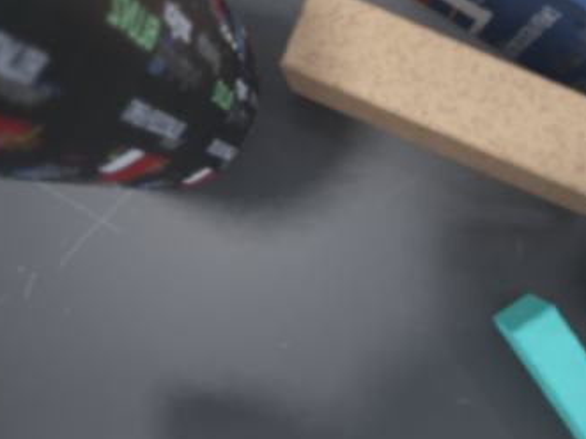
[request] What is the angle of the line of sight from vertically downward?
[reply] About 6°.
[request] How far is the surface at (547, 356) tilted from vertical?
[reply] About 90°.
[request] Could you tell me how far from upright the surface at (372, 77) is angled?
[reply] About 90°.
